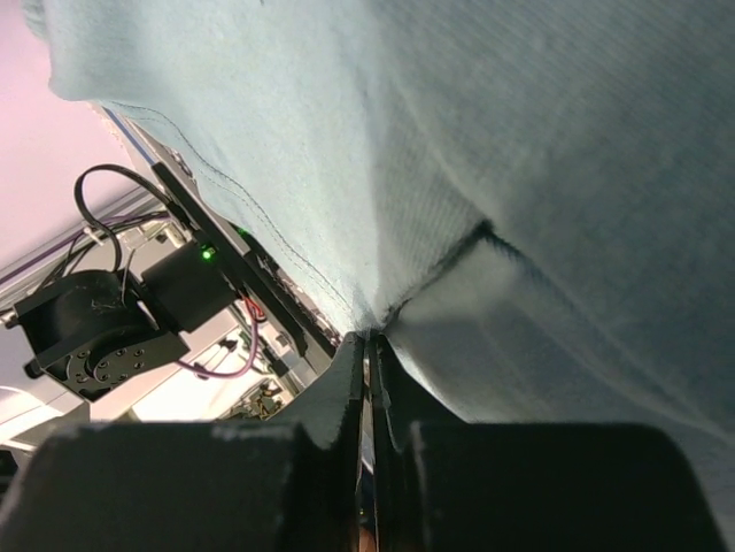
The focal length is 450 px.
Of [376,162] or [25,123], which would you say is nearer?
[376,162]

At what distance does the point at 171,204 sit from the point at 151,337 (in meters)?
0.124

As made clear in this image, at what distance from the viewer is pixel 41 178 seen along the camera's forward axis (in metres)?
0.556

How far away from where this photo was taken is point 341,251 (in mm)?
122

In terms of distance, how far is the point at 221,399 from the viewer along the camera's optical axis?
2.737 metres

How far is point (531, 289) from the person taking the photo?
73 mm

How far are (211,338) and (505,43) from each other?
2.341m

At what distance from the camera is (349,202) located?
10.1 cm

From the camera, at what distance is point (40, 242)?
62.5cm

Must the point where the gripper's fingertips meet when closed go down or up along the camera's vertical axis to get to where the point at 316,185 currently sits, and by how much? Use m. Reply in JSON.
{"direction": "up", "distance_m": 0.043}

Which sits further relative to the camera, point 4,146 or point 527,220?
point 4,146

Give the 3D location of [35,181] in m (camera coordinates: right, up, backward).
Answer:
(-0.417, 0.123, -0.550)

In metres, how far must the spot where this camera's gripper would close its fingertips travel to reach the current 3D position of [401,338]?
0.019

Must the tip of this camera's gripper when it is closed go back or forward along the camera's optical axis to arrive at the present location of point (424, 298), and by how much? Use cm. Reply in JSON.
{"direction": "back", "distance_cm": 4.2}

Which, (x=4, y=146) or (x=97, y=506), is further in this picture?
(x=4, y=146)

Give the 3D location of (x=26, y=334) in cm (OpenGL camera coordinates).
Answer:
(-23.7, -3.6, -30.5)

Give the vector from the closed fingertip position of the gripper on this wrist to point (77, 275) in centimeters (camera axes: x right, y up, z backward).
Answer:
(-21.8, 2.3, -18.3)

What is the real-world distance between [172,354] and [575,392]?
330mm

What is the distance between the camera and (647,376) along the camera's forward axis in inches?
2.56

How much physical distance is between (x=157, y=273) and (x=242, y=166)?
24.3cm

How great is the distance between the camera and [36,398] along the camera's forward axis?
0.303 metres

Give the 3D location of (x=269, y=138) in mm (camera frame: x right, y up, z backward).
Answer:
(-27, 37, -116)

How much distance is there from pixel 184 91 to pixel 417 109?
0.113m

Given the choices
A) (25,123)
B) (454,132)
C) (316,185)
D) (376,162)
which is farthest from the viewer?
(25,123)

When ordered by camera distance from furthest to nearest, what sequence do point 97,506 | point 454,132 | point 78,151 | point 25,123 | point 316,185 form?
point 78,151, point 25,123, point 316,185, point 454,132, point 97,506

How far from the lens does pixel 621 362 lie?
0.220ft

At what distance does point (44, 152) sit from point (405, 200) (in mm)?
617
